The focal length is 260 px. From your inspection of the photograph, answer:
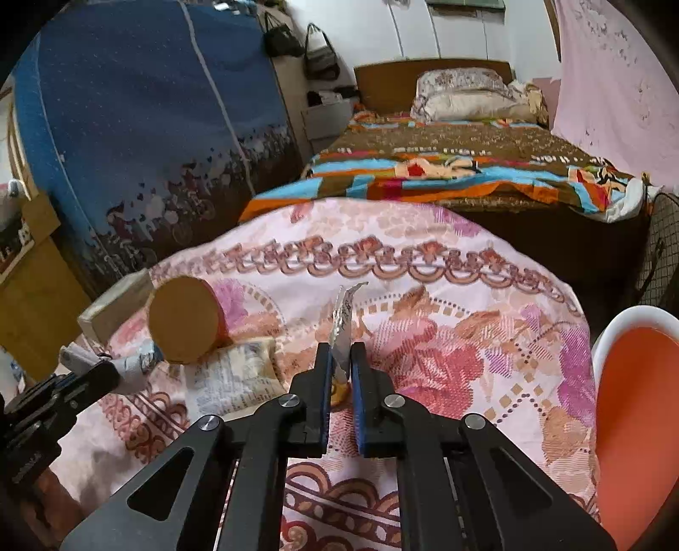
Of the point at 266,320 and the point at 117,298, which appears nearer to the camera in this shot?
the point at 266,320

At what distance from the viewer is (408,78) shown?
1.634 metres

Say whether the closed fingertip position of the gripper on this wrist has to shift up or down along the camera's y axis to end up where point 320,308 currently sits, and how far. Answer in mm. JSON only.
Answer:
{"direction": "up", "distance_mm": 20}

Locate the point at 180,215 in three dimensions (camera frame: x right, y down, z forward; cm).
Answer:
(-56.9, -25.0, 81.2)

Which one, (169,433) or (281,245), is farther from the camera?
(281,245)

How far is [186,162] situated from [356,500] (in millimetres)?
1079

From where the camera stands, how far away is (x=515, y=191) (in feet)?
1.435

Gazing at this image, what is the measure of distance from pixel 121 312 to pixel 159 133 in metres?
0.786

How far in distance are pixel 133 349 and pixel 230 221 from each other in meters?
0.988

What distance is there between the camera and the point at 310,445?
0.065 metres

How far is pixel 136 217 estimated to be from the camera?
2.120ft

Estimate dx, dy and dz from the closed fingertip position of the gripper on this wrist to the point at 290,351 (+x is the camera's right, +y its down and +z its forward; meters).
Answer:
(-0.028, 0.005, 0.024)

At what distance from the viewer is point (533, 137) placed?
2.854ft

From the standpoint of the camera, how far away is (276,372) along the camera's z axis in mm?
143

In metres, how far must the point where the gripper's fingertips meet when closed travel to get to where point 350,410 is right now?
0.029

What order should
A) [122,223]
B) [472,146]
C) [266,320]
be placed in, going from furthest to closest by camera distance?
[472,146] > [122,223] > [266,320]

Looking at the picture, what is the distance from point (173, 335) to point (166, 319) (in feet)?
0.033

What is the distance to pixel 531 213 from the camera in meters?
0.423

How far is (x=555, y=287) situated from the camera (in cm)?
14.7

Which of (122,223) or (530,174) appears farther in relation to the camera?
(122,223)

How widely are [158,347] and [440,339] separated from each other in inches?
6.31

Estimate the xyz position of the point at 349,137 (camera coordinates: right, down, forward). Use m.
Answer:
(0.073, -0.778, 1.245)

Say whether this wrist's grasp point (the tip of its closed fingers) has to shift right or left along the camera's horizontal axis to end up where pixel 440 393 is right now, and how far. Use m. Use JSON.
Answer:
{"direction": "right", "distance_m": 0.048}

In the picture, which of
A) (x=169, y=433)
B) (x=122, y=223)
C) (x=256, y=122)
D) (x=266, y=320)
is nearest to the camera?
(x=169, y=433)

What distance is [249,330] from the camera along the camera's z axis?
0.173 m

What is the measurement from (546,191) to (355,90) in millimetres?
2056

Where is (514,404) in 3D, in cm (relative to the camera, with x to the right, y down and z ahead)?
(8.1, 5.5, 8.9)
